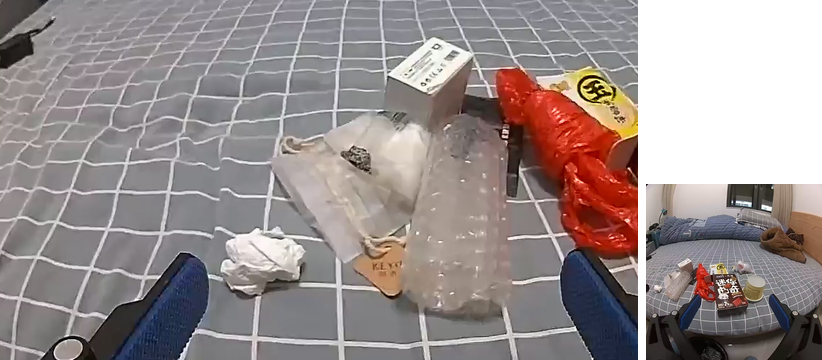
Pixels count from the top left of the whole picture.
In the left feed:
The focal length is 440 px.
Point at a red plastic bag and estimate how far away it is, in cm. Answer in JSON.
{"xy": [587, 162], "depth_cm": 28.9}
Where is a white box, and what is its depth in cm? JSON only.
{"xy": [429, 84], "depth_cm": 32.4}
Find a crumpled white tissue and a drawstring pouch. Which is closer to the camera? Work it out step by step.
Crumpled white tissue: at (263, 260), depth ≈ 24.4 cm
Drawstring pouch: at (358, 181), depth ≈ 29.9 cm
Comparison: 24.4 < 29.9
Closer to the camera: crumpled white tissue
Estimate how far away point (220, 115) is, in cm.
40.1
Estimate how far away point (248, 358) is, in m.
0.22
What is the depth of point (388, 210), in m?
0.30
